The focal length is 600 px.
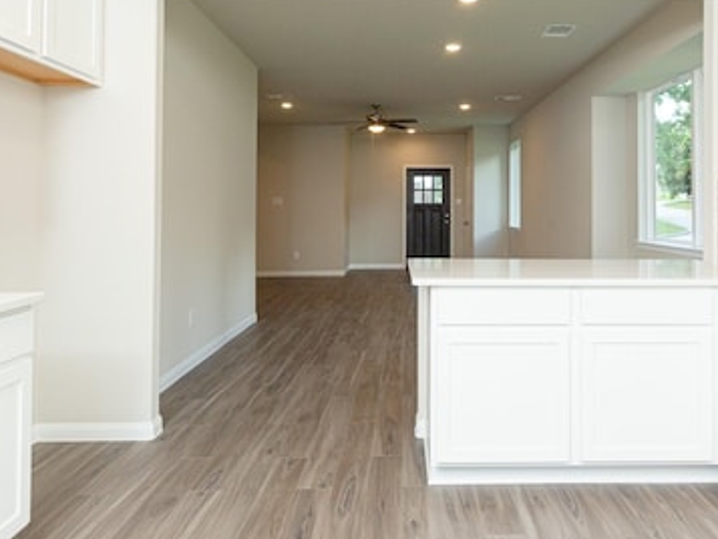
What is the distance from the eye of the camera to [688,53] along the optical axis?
155 inches

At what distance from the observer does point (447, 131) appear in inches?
430

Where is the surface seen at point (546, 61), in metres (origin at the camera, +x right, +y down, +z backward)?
(1.85, -2.05, -5.59)

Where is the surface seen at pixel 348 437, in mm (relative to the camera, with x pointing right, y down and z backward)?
(-36, 858, -3235)

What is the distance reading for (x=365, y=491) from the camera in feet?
8.56

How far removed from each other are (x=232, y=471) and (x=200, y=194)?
2392mm

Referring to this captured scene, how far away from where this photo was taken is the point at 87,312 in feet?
10.6

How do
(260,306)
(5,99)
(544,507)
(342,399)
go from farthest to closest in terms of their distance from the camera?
(260,306) → (342,399) → (5,99) → (544,507)

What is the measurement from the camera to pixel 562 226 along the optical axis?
6647 mm

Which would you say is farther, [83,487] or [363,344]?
[363,344]

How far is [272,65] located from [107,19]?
9.93 feet

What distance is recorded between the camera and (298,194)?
10.0 m

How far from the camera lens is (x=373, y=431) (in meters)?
3.31

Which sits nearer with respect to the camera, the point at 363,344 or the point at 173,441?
the point at 173,441

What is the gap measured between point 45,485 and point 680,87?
16.4 feet

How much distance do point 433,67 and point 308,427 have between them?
400cm

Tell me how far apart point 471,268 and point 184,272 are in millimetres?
2350

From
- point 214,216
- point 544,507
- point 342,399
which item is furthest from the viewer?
point 214,216

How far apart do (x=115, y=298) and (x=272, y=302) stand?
4600 mm

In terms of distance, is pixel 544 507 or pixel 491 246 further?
pixel 491 246

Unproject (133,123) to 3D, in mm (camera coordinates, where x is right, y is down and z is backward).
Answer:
(-1137, -755, -3125)

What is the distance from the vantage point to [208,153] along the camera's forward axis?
15.7 ft

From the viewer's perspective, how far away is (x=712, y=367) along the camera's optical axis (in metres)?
2.44
